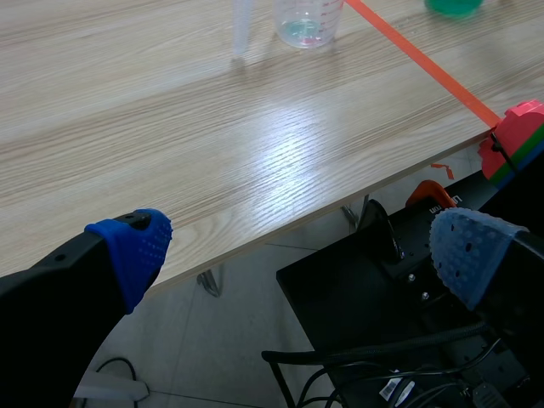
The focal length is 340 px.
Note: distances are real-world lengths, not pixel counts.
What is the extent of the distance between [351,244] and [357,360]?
17.1 centimetres

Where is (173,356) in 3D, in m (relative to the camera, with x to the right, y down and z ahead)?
(-0.269, 0.389, 0.886)

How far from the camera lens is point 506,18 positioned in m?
0.44

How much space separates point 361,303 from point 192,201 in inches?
12.03

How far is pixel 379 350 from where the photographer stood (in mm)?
413

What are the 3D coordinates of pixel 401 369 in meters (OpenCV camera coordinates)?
(0.158, 0.198, 0.413)

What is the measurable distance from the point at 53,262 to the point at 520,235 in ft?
0.36

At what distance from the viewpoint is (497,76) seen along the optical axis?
1.250 ft

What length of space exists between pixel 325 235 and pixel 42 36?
0.85 m

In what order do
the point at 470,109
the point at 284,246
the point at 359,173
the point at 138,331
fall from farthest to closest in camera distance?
the point at 284,246 > the point at 138,331 > the point at 470,109 > the point at 359,173

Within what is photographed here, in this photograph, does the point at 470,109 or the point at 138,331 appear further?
the point at 138,331

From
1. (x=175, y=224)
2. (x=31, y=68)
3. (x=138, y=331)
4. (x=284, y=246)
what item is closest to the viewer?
(x=175, y=224)

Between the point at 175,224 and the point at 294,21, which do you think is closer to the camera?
the point at 175,224

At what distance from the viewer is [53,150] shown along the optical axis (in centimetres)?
31.7

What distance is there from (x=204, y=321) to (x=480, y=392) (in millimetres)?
716

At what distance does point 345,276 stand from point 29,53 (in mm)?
498

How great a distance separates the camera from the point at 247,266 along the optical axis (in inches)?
39.83

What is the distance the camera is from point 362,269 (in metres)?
0.50

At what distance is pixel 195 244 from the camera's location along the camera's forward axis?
0.888 ft

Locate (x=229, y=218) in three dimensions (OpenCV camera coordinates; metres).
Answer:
(-0.039, 0.007, 0.283)

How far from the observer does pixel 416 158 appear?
318 millimetres

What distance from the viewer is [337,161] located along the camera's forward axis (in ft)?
1.03

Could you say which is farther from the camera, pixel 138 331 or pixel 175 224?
pixel 138 331
